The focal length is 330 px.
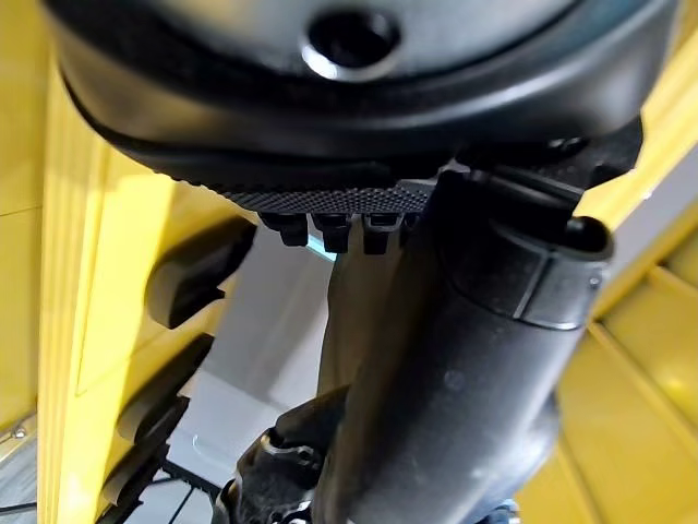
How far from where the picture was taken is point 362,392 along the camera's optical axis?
0.281 feet

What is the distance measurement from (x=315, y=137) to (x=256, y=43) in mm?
14

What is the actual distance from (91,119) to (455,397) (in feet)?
0.296

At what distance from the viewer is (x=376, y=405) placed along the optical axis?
0.080 m

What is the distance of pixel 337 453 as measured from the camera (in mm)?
96

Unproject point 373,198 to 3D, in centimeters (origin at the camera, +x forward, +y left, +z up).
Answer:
(8.4, -0.2, 2.0)

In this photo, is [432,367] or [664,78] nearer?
[432,367]

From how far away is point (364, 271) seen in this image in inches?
8.14

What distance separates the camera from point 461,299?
0.207 ft

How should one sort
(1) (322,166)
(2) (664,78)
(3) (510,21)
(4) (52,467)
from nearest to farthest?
(3) (510,21) < (1) (322,166) < (2) (664,78) < (4) (52,467)

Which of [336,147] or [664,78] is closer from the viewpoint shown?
[336,147]

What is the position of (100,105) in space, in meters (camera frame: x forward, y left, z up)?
(0.056, 0.045, 0.029)

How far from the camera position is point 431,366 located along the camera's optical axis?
69 millimetres

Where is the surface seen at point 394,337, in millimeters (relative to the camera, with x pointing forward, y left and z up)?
(75, -7, -14)

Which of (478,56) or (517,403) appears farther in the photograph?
(517,403)

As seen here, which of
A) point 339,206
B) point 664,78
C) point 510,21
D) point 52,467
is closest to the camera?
point 510,21

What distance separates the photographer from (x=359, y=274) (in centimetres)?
21.2

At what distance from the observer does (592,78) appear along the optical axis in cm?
4.6

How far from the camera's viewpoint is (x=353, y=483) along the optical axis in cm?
8.8

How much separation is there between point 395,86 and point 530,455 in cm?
8.9

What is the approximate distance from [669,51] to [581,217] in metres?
0.027

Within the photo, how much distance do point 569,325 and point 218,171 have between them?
0.076m

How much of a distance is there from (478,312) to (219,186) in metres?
0.064
